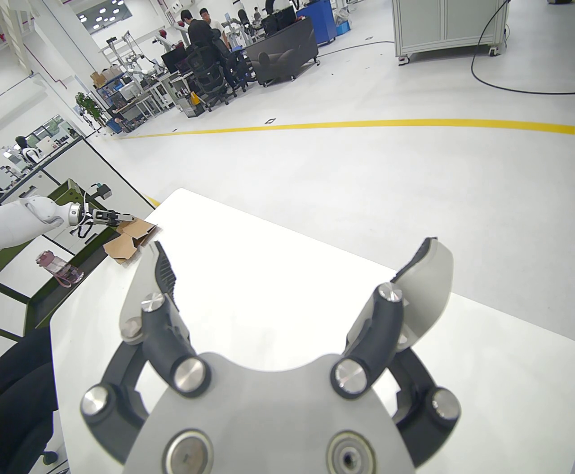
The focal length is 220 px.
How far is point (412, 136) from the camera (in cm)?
150.2
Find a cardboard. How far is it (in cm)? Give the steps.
Position in the image: (134, 232)
Edge pixels: (112, 257), (142, 220)
Span in the image = sqrt((142 - 112)**2 + (257 - 220)**2) = 48 px
Actual span ~ 14.3 cm
Depth = focal length * actual span / span in the image = 220 * 14.3 / 48 = 65.5 cm
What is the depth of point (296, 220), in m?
1.363
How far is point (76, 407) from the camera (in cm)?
35.6
